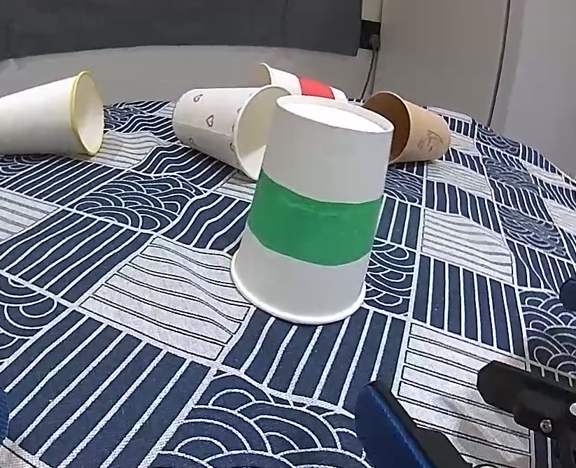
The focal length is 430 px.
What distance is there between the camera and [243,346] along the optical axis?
181 millimetres

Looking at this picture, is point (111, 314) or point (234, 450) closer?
point (234, 450)

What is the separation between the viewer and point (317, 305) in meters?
0.20

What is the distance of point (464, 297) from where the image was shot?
0.799 feet

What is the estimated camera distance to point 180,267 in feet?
0.73

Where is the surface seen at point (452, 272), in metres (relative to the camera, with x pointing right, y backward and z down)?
(0.108, -0.266, 0.023)

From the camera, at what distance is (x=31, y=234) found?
225 millimetres

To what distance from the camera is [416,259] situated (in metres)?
0.27

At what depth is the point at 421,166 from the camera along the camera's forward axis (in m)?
0.43

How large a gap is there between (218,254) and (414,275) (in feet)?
0.39

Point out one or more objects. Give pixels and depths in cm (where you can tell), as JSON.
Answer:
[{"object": "white fridge", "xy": [489, 19], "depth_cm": 81.5}, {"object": "patterned tablecloth", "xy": [13, 341], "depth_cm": 15.5}, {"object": "green band", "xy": [311, 212]}]

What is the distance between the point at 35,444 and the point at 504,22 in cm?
103.2

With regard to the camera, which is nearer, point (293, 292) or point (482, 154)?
point (293, 292)

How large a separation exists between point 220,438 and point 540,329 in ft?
0.67

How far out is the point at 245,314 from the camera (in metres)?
0.20

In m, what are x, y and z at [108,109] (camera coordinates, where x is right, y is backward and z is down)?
(-0.201, -0.452, -0.148)

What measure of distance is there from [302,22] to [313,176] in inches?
41.55

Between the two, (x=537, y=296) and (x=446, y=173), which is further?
(x=446, y=173)
